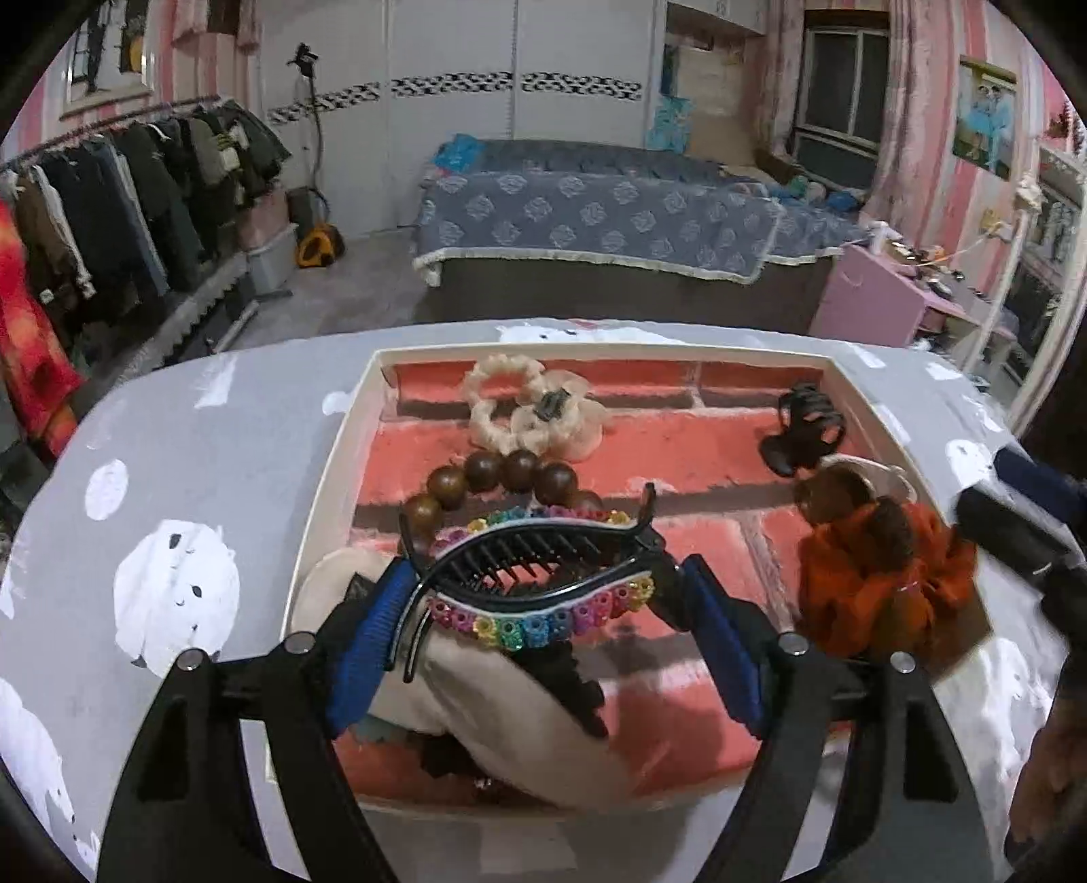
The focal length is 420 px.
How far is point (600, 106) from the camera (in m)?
2.40
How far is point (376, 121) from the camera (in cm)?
221.4
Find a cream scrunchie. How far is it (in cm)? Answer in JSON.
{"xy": [571, 437], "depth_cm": 22.0}
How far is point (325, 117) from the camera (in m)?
2.07
